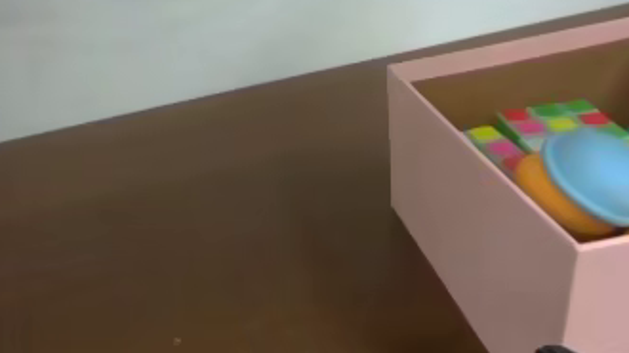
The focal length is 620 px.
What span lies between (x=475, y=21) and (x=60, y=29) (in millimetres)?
428

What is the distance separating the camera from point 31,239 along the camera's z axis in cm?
43.5

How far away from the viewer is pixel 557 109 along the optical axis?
16.05 inches

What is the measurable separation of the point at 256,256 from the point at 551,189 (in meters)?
0.183

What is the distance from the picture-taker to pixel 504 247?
0.928 ft

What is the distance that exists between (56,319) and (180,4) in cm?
32.9

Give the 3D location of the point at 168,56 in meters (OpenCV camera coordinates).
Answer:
(-0.144, -0.118, 0.593)

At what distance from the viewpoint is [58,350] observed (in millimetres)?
341

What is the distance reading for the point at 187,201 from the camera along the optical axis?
1.522ft

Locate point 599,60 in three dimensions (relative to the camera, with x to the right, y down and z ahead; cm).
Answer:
(17.7, -7.4, 41.2)

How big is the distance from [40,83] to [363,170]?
32.2cm

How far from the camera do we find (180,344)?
340 mm

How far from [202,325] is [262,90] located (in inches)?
12.71

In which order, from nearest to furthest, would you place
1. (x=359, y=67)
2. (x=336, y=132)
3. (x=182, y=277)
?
(x=182, y=277)
(x=336, y=132)
(x=359, y=67)

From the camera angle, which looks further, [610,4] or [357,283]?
[610,4]

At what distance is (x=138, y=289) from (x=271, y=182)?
0.139 metres

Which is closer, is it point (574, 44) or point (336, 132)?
point (574, 44)

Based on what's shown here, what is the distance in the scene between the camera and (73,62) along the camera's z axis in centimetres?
56.6

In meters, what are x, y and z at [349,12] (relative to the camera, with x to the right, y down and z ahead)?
(0.033, -0.166, 0.631)

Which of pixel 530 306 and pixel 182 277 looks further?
pixel 182 277

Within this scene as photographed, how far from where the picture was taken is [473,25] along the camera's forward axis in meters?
0.683

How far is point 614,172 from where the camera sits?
30.2 cm

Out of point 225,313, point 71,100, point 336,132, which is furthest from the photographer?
point 71,100
